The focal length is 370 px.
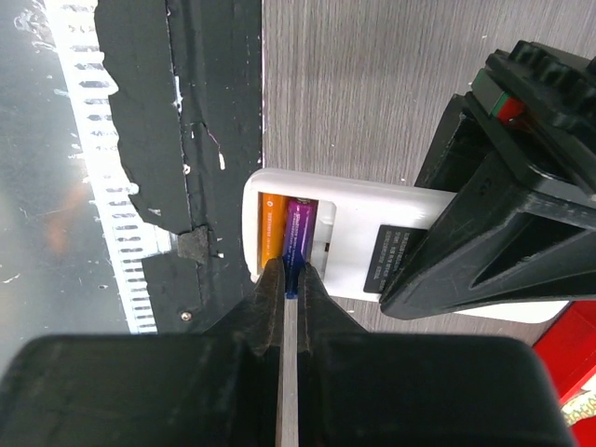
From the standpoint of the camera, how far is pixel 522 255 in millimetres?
113

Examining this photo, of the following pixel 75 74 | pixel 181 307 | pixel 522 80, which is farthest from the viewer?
pixel 181 307

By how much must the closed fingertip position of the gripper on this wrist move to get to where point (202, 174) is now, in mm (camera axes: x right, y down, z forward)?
(-73, -56, 137)

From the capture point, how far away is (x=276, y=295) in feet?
0.336

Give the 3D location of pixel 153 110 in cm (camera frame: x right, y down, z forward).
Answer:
(-10.2, -7.9, 25.3)

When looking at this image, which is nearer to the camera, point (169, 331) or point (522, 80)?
point (522, 80)

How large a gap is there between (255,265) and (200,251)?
169 millimetres

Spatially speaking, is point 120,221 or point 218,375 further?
point 120,221

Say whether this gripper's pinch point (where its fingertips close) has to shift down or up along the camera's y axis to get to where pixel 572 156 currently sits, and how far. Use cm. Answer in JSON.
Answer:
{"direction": "up", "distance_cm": 3.3}

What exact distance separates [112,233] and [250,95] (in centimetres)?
15.6

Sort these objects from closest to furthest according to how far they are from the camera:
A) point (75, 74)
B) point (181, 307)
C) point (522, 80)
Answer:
1. point (522, 80)
2. point (75, 74)
3. point (181, 307)

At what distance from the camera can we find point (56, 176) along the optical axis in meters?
0.261

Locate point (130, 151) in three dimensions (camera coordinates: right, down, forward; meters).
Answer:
(-0.122, -0.052, 0.263)

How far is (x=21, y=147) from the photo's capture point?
0.247 meters

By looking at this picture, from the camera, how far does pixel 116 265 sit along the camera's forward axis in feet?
1.010

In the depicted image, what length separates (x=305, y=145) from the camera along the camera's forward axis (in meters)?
0.294

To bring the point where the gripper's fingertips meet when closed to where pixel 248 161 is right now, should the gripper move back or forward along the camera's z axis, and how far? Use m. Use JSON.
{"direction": "forward", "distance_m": 0.140}

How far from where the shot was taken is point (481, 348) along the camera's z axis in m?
0.034

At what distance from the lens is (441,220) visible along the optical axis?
0.396ft

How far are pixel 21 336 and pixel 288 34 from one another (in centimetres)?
34.2

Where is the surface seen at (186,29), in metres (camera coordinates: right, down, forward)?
(-0.073, -0.125, 0.234)

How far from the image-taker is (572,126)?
0.085m

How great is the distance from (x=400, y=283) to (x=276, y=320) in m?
0.068

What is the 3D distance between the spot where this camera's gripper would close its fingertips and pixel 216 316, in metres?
0.238

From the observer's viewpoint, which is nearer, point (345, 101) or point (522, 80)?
point (522, 80)

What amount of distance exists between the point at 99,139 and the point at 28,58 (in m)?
0.059

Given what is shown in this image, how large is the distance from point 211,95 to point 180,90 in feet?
0.071
